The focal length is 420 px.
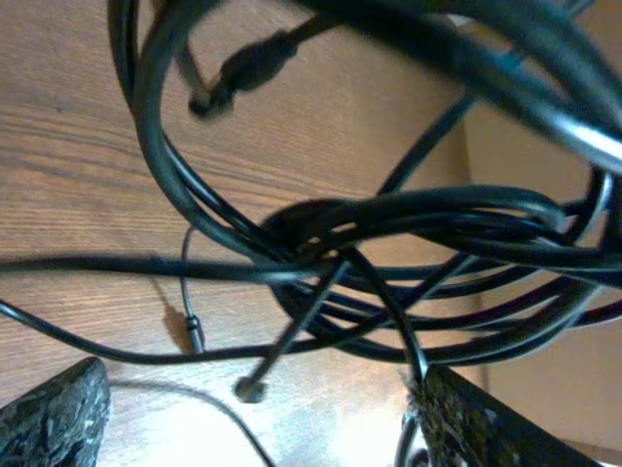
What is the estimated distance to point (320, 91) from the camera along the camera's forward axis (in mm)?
445

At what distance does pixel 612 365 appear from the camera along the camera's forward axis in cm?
77.6

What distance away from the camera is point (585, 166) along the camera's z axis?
800 mm

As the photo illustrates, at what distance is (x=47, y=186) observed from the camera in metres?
0.210

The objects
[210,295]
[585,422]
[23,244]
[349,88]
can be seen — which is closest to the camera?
[23,244]

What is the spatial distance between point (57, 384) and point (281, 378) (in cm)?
29.7

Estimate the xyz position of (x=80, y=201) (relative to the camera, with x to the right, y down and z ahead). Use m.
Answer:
(-0.129, -0.018, 0.224)

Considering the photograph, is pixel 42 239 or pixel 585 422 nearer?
pixel 42 239

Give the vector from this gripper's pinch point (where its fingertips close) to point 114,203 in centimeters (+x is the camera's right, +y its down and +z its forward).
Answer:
(-10.8, -5.2, 14.7)

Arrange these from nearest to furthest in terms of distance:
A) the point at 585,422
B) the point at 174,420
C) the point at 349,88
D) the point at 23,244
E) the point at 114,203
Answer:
the point at 23,244 < the point at 114,203 < the point at 174,420 < the point at 349,88 < the point at 585,422

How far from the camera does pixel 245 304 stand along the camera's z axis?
326 mm

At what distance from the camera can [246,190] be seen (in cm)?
33.8

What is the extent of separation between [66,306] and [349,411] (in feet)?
1.036

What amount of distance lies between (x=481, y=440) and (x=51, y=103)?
0.245m

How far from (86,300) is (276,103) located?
240 millimetres

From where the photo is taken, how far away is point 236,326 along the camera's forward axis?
31.6 cm

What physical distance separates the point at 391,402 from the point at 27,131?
18.69 inches

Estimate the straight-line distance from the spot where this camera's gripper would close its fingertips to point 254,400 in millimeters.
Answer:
235

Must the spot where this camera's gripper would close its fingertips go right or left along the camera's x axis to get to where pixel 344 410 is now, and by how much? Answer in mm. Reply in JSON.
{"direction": "right", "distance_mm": 42}

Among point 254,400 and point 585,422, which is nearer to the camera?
point 254,400

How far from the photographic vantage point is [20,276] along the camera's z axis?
196 mm

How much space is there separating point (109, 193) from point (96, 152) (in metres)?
0.025

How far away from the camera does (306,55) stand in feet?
1.405

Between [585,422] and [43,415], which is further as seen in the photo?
[585,422]

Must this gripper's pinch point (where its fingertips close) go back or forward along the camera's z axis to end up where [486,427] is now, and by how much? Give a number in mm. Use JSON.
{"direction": "back", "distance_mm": 21}

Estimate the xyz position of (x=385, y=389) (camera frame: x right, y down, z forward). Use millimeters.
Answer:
(87, 186, 510)

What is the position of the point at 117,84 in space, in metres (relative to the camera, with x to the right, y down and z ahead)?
(-0.120, -0.092, 0.249)
